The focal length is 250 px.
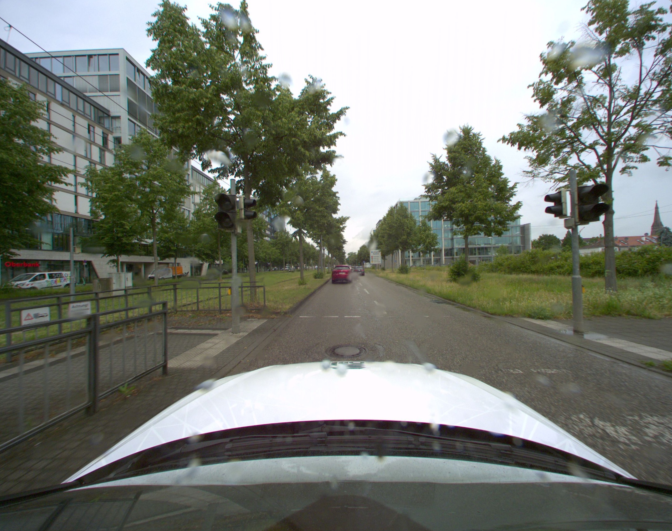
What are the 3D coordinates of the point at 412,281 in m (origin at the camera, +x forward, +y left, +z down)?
(18.44, -5.58, 1.14)

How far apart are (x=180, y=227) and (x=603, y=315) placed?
148 feet

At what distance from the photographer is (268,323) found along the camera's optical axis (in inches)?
265

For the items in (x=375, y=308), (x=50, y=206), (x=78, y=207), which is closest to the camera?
(x=375, y=308)

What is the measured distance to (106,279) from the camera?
42359 mm

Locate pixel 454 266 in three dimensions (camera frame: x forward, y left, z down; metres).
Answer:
(18.89, -8.88, 0.09)

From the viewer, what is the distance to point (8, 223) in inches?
454

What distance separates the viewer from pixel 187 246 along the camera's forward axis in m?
39.2

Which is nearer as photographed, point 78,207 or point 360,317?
point 360,317

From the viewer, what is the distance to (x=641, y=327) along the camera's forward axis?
18.5ft

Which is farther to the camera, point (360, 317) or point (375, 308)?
point (375, 308)

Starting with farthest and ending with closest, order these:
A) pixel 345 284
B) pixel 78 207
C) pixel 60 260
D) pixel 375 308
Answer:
pixel 78 207
pixel 60 260
pixel 345 284
pixel 375 308

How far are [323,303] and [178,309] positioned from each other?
5245 mm

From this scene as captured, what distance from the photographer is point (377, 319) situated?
7266 mm

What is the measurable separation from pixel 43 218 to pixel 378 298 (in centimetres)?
1664

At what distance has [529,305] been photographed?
24.7 ft

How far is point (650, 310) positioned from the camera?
22.1 feet

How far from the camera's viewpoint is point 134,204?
1688 cm

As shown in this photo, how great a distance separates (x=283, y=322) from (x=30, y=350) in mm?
5164

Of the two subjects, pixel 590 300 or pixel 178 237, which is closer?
pixel 590 300

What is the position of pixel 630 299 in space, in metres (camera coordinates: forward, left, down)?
(6.99, -8.23, 0.95)

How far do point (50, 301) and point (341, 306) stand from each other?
14618 millimetres

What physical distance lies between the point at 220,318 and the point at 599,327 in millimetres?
9479
